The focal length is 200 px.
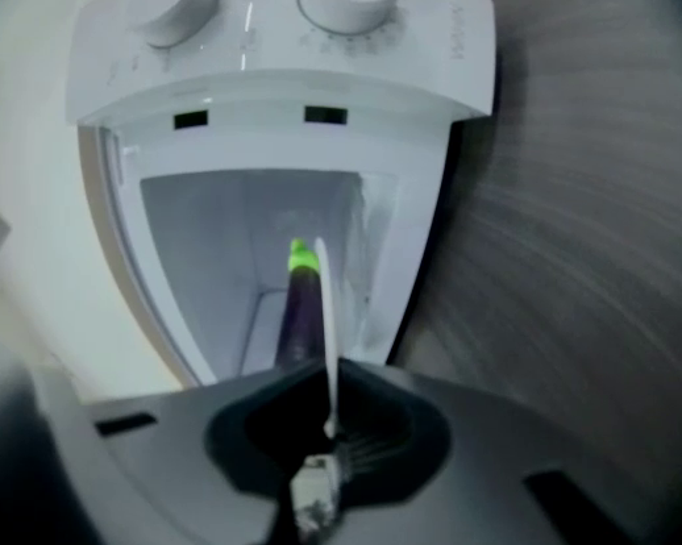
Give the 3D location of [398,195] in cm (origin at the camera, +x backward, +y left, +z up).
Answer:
(-12.5, -3.9, 5.1)

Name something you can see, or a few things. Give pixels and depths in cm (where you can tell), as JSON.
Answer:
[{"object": "plate", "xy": [327, 312]}, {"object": "eggplant", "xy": [296, 307], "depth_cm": 12.8}, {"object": "microwave", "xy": [278, 49]}]

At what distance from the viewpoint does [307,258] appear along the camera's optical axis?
0.164 metres

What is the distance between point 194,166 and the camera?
0.092 metres

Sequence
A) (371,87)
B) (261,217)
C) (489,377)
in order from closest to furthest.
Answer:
(371,87) < (489,377) < (261,217)

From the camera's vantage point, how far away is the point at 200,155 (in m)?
0.090

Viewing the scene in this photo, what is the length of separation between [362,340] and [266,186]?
29.2 centimetres

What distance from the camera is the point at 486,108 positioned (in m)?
0.070

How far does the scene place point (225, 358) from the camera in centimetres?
23.1

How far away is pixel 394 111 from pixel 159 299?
0.721 feet

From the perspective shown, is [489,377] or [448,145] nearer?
[489,377]

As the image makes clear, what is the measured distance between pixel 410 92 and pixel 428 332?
0.164 meters

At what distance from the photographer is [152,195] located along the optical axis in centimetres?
9.9

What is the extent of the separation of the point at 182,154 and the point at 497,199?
18.0 centimetres

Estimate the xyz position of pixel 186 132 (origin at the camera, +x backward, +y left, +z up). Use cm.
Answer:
(-8.0, 8.8, 8.0)

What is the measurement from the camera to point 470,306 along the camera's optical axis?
0.369 ft

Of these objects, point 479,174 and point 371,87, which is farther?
point 479,174

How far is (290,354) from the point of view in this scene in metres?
0.110
